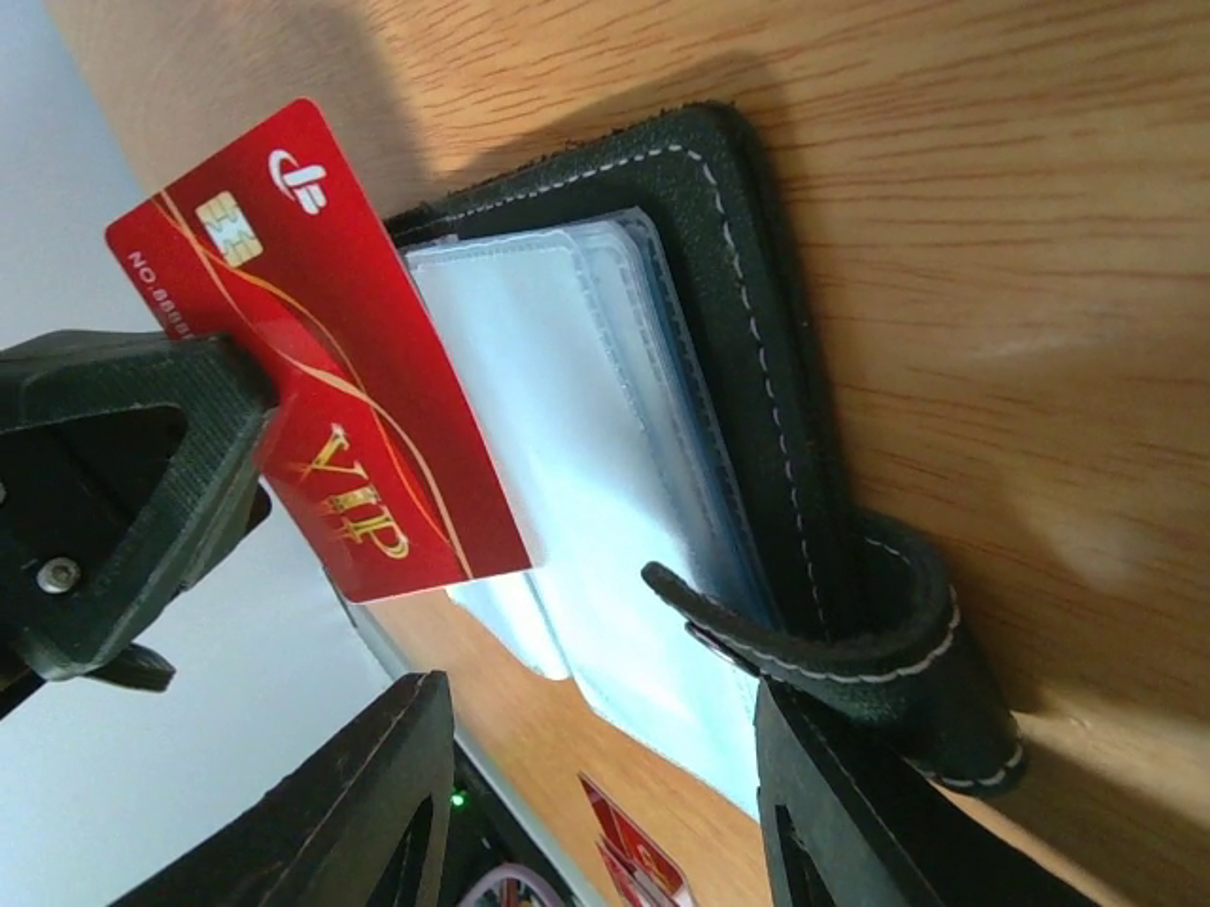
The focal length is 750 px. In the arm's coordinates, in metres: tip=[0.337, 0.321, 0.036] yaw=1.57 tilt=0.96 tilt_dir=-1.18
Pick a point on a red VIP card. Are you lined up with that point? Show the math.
Red VIP card: pixel (645, 873)
Going straight down, the gripper lands at: (696, 646)
Gap right in the picture ≈ -0.014 m
Gap up in the picture ≈ -0.162 m
Picture right, in the arm's axes = (cos(yaw), sin(yaw)) = (cos(1.57), sin(1.57)) = (0.001, 1.000)
Picture up, in the arm's axes = (-sin(yaw), cos(yaw)) = (-1.000, 0.001)
Move = gap right × picture right + gap up × picture up = -0.014 × (0.001, 1.000) + (-0.162) × (-1.000, 0.001) = (0.162, -0.014) m
Target = tip + move = (0.337, 0.321) + (0.162, -0.014) = (0.499, 0.307) m
Distance to move = √(0.162² + (-0.014)²) = 0.163 m
Lined up (within 0.02 m)? 0.163 ≥ 0.02, so no
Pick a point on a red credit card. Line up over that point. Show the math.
Red credit card: pixel (267, 250)
Going straight down, the gripper lands at: (696, 646)
Gap right in the picture ≈ -0.084 m
Gap up in the picture ≈ 0.030 m
Picture right, in the arm's axes = (cos(yaw), sin(yaw)) = (cos(1.57), sin(1.57)) = (0.001, 1.000)
Picture up, in the arm's axes = (-sin(yaw), cos(yaw)) = (-1.000, 0.001)
Move = gap right × picture right + gap up × picture up = -0.084 × (0.001, 1.000) + 0.030 × (-1.000, 0.001) = (-0.030, -0.084) m
Target = tip + move = (0.337, 0.321) + (-0.030, -0.084) = (0.307, 0.237) m
Distance to move = √((-0.030)² + (-0.084)²) = 0.089 m
Lined up already (within 0.02 m)? 0.089 ≥ 0.02, so no
